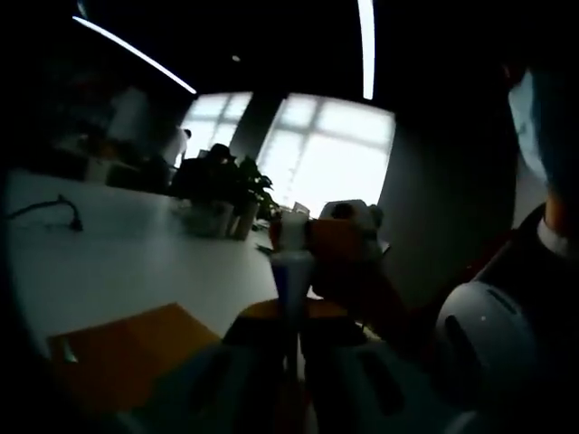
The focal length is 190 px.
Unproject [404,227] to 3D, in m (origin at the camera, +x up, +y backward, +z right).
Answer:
(-0.142, -2.105, 1.371)

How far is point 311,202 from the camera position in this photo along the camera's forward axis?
104.42 inches

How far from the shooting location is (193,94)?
3.772 metres

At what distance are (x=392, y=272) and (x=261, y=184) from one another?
201.3 centimetres

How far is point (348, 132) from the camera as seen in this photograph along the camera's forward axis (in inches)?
100.68

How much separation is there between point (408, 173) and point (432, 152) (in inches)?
20.08

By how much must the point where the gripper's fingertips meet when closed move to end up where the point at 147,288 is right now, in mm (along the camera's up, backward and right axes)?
(-73, -107, -247)

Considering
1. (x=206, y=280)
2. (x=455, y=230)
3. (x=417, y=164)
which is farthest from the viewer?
(x=417, y=164)

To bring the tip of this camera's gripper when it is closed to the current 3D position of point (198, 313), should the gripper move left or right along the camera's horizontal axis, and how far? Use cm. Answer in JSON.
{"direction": "left", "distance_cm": 15.2}

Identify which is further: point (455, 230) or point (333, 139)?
point (333, 139)

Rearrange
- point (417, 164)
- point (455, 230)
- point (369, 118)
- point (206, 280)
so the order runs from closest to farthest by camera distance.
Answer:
point (206, 280)
point (455, 230)
point (417, 164)
point (369, 118)

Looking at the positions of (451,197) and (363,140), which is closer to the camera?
(451,197)

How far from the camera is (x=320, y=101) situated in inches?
107.18

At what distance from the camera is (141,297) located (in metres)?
0.202

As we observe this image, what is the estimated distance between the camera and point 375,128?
243.9 cm

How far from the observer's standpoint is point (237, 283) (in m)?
0.409

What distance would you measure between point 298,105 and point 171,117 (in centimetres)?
345.3

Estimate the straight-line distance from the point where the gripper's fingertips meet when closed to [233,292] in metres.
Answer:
0.292

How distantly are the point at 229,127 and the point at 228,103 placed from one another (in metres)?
0.666

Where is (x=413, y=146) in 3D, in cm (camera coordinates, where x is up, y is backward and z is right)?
(96.0, -214.1, 164.2)

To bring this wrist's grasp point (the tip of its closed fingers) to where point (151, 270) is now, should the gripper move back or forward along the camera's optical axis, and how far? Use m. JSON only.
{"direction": "forward", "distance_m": 0.161}

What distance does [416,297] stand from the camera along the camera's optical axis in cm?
187.5

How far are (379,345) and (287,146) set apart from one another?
2.982 m

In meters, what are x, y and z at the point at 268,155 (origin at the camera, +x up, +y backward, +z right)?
(0.971, -2.902, -0.434)

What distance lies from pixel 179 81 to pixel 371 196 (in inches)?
178.45

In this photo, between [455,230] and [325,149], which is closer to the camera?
[455,230]

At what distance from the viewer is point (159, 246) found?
1.316 ft
